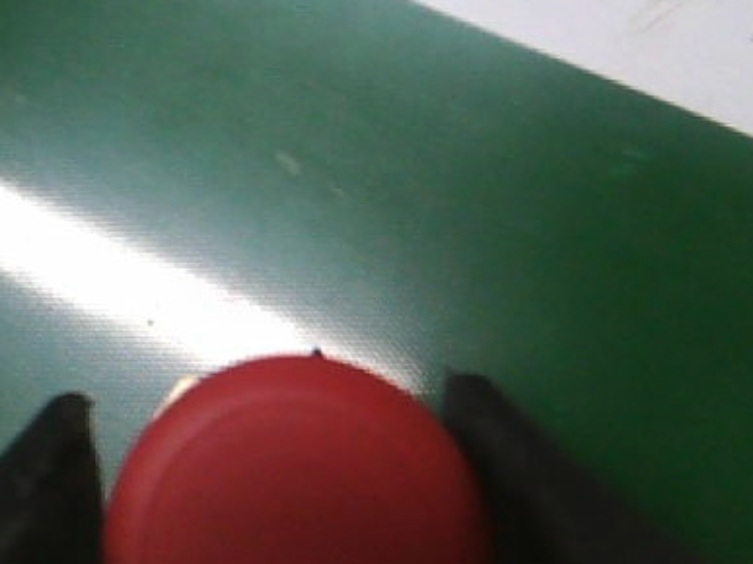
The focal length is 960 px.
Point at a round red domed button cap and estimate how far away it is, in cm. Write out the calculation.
Pixel: (296, 522)
Edge pixels: (106, 521), (487, 521)
Span in the image = 487 - 106 = 381 px
Real span ≈ 3.7 cm
Distance = focal length * real span / span in the image = 960 * 3.7 / 381 = 9.3 cm
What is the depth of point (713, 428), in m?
0.16
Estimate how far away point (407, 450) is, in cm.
9.3
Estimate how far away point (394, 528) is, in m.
0.09
